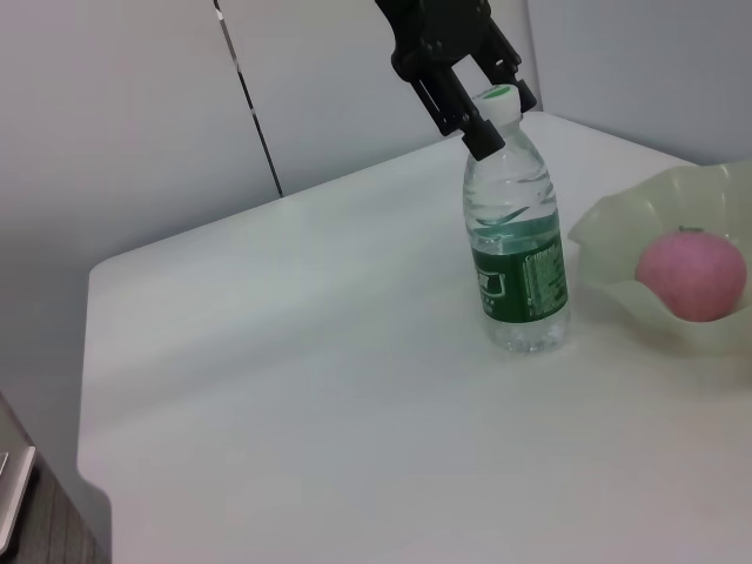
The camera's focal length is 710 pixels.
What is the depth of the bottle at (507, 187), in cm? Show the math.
True span ≈ 17.8 cm
Edges: (495, 87), (528, 352)
Span in pixels = √((528 − 495)² + (352 − 87)²) = 267 px
Distance from the camera = focal length × true span / span in pixels = 710 × 17.8 / 267 = 47.3 cm
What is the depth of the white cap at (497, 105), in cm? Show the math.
True span ≈ 2.6 cm
Edges: (480, 112), (520, 98)
Span in pixels = √((520 − 480)² + (112 − 98)²) = 42 px
Distance from the camera = focal length × true span / span in pixels = 710 × 2.6 / 42 = 44.0 cm
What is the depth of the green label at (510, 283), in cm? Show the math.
True span ≈ 5.6 cm
Edges: (480, 289), (565, 274)
Span in pixels = √((565 − 480)² + (289 − 274)²) = 86 px
Distance from the camera = focal length × true span / span in pixels = 710 × 5.6 / 86 = 46.2 cm
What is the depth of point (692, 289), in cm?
44.9
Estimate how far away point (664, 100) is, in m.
0.716
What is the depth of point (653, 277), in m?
0.465
